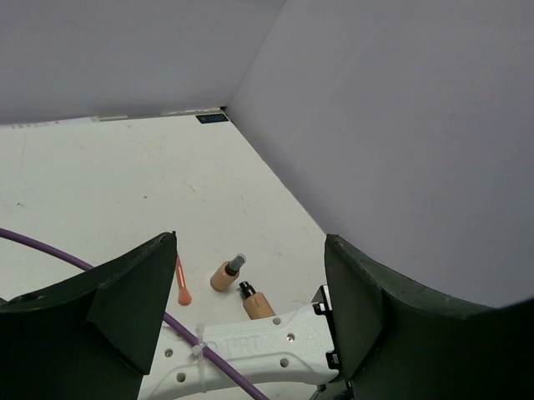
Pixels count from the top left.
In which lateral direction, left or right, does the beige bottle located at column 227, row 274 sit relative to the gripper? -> Left
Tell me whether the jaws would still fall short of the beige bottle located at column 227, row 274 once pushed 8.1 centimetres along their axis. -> Yes
